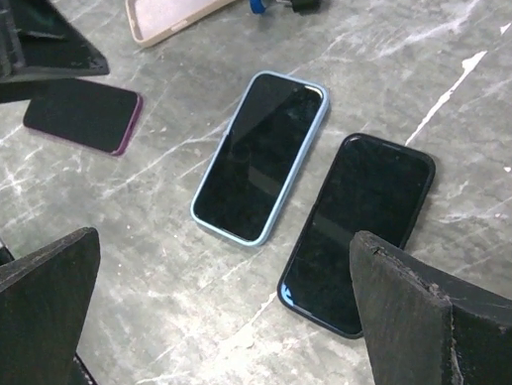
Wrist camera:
If a robot misplaced the blue-cased phone @ (x=260, y=158) onto the black-cased phone @ (x=372, y=188)'s location, which direction in the image fixes it, left or right?
Left

After a 90-degree counterclockwise rotation of the image, is the blue-cased phone @ (x=260, y=158) positioned above or below the black-cased phone @ (x=372, y=188)?
Below

